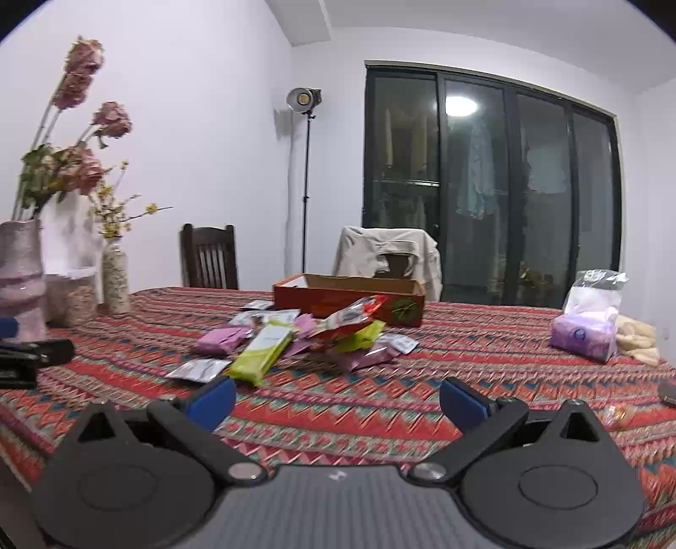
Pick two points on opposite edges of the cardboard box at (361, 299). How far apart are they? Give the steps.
True span ~ 31.9 cm
Endpoints: (273, 295), (424, 303)
Apparent span = sqrt((424 - 273)**2 + (303 - 295)**2) = 151 px
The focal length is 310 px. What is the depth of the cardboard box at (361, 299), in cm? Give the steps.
Depth = focal length * true span / apparent span = 310 * 31.9 / 151 = 65.5 cm
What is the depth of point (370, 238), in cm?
152.2
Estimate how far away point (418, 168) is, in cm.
212.2
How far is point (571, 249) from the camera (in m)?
1.993
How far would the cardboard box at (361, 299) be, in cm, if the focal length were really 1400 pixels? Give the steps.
Depth = focal length * true span / apparent span = 1400 * 31.9 / 151 = 295.8 cm
